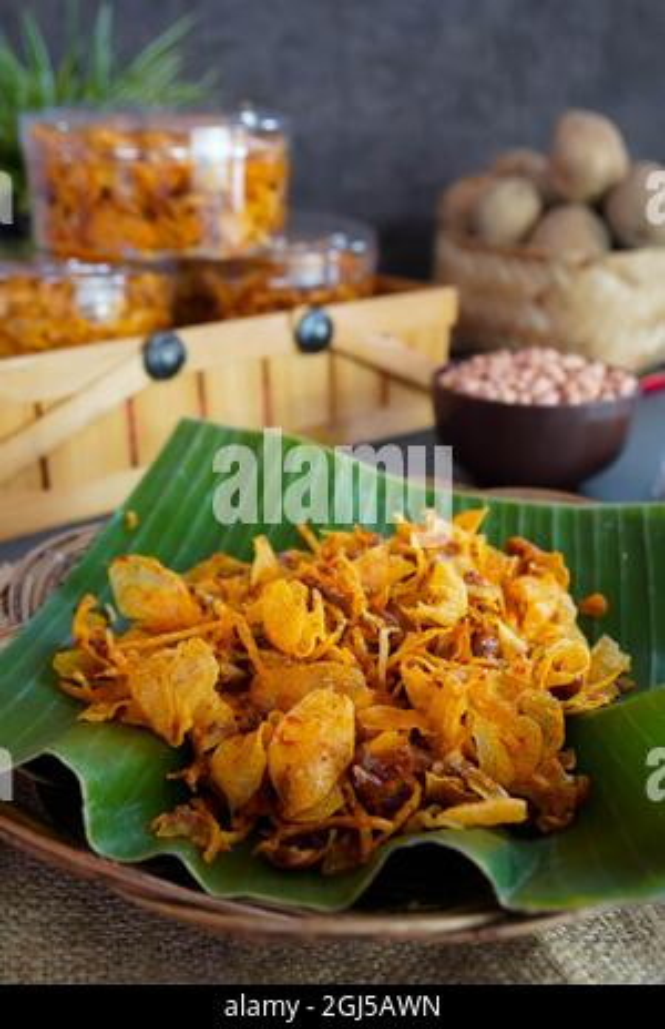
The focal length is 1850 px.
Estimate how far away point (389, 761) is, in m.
0.711
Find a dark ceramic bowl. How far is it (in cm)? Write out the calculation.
Pixel: (530, 437)
Opposite edges: (437, 431), (623, 444)
Size in pixels = sqrt((623 - 437)**2 + (444 - 431)**2) = 186 px
Actual size ~ 10.5 cm
Depth = focal length * actual size / size in pixels = 1850 * 10.5 / 186 = 104.4 cm
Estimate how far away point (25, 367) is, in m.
0.979
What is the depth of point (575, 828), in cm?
70.3
